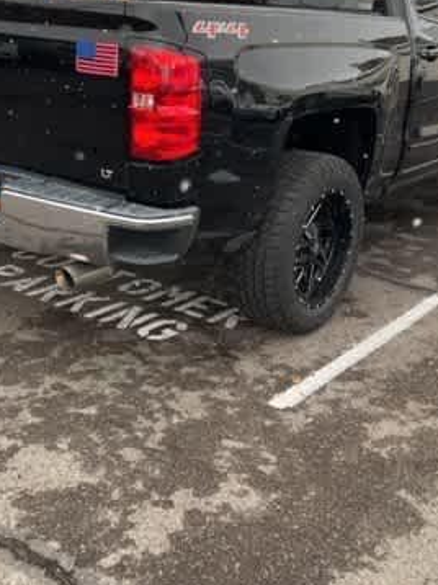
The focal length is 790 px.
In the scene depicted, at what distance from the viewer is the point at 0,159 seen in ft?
10.6

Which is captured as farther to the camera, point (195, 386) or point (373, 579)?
point (195, 386)

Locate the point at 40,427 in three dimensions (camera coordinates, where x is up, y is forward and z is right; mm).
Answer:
(-504, 2924, -669)

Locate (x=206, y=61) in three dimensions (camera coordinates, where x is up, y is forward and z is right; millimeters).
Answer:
(813, 2760, -44)

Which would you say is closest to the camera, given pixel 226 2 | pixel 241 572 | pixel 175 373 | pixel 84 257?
pixel 241 572

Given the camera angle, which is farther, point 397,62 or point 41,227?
point 397,62

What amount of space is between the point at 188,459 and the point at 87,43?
1519mm

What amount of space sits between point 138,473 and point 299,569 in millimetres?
679

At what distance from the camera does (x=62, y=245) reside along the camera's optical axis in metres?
2.93

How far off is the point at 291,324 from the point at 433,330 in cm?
88

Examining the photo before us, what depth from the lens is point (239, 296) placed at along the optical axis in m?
3.57

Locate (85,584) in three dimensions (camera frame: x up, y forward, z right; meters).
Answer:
(-0.81, 2.17, -0.37)

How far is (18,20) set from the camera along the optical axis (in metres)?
2.97

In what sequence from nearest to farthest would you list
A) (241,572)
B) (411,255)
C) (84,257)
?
1. (241,572)
2. (84,257)
3. (411,255)

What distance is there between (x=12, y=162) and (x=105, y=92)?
0.64 metres

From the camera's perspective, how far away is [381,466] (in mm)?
2846

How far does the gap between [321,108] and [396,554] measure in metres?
1.89

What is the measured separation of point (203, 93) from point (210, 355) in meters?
1.28

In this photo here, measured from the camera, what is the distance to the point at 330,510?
2.57m

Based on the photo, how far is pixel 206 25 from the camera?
2.75m

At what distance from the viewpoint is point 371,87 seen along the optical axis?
12.3 feet

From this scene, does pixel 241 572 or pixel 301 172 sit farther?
pixel 301 172

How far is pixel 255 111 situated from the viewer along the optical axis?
3026 mm
